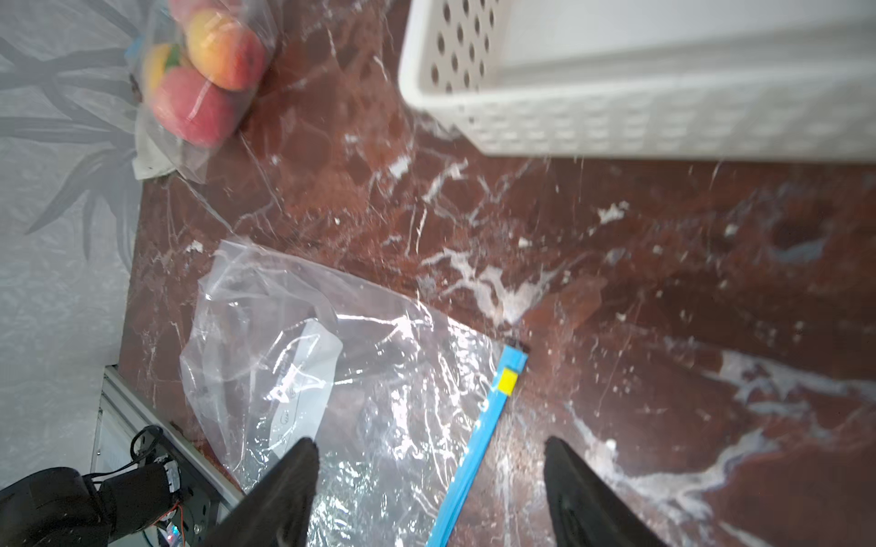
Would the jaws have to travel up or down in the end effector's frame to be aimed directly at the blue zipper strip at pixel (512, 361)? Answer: Down.
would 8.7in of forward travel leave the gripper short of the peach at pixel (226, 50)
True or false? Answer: True.
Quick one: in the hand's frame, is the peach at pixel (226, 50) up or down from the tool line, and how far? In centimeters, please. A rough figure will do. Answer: 14cm up.
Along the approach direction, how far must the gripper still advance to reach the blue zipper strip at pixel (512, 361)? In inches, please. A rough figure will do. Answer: Around 3in.
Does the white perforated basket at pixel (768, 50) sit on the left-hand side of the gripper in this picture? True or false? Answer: False.
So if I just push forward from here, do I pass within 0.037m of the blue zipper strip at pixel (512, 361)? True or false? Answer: False.
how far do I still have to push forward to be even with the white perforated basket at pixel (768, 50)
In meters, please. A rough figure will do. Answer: Around 0.11m.
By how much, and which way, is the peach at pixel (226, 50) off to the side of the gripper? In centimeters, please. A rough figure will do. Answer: 20cm left.
